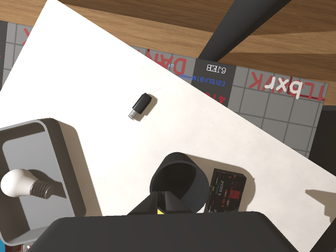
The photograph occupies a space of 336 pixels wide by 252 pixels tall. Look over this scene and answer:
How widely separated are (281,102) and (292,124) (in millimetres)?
44

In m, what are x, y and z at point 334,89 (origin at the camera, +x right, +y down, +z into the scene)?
(0.912, -0.200, 1.143)

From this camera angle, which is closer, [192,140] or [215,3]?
[192,140]

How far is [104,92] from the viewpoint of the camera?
351mm

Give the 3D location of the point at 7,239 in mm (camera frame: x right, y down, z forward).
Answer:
(-268, 189, 349)

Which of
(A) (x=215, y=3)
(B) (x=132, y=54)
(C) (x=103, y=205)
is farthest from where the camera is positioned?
(A) (x=215, y=3)

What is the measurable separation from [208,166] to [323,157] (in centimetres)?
56.7

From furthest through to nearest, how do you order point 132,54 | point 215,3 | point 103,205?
point 215,3 > point 103,205 > point 132,54

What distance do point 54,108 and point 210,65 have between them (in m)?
0.273

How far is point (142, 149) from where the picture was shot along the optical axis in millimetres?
362

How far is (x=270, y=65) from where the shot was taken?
1.131m

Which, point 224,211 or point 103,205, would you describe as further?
point 103,205

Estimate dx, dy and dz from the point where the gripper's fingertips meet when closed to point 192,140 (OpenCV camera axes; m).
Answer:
(0.048, -0.022, 0.213)

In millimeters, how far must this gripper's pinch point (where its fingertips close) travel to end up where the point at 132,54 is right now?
263

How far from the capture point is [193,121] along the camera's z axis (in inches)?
14.00

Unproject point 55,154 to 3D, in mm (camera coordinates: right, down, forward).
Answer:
(-175, 45, 325)

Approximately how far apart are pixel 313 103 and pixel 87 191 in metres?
0.417

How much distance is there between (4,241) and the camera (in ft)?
1.126

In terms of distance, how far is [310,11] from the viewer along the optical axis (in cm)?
109.7

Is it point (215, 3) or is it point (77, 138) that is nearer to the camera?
point (77, 138)

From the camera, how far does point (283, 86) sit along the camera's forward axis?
0.349m

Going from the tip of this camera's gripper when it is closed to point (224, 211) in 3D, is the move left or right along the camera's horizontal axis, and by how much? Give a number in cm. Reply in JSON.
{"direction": "right", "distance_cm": 10.0}

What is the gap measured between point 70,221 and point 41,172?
0.343 m

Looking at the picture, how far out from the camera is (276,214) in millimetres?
374

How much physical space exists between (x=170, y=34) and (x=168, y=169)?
94.3 centimetres

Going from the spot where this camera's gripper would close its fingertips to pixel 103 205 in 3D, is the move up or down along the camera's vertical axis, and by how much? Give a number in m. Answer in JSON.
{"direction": "down", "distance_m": 0.096}

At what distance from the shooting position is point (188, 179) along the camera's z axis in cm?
35.4
